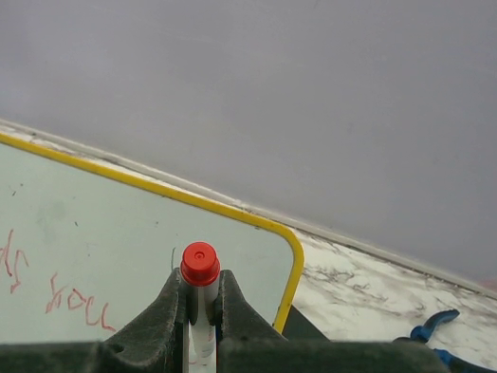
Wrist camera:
How far does the camera sit from the whiteboard? Tell me briefly. -> Maybe 0.222 m.
How wide is the red marker cap, for grasping purposes? Tell me briefly. -> Best guess: 0.010 m.
How far apart are the whiteboard at (46, 246) and the red marker cap at (199, 266) in real space, point to point? Answer in a sentence. -> It comes to 0.159 m.
